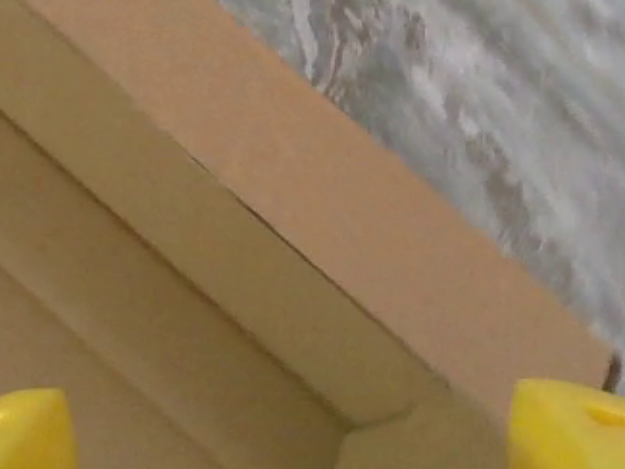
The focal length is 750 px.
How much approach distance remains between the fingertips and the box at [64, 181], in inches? Around 9 inches to go.
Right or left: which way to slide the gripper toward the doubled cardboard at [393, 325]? Confirmed: right.
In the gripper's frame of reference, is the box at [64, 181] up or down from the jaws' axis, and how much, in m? You'd move 0.09 metres down.
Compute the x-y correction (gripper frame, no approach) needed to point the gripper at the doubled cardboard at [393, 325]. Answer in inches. Move 1 inch right and 2 inches down.
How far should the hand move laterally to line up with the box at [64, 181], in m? From here, 0.10 metres left.
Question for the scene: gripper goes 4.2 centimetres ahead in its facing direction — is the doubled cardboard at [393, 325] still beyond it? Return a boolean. True
